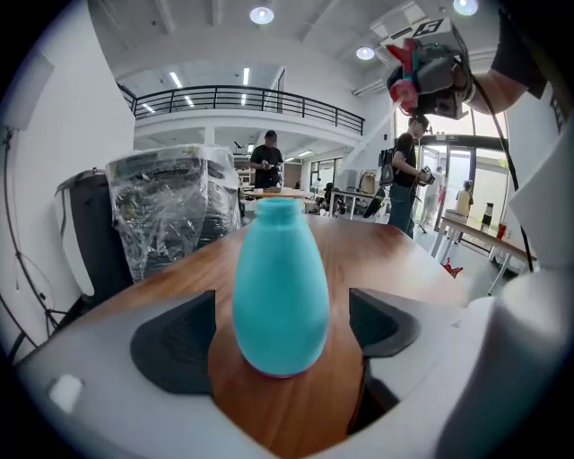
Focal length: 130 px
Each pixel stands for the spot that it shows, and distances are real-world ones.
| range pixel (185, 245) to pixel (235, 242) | 0.190 metres. |
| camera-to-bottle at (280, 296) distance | 0.059 metres. |
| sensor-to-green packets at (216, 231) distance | No green packets in view. |
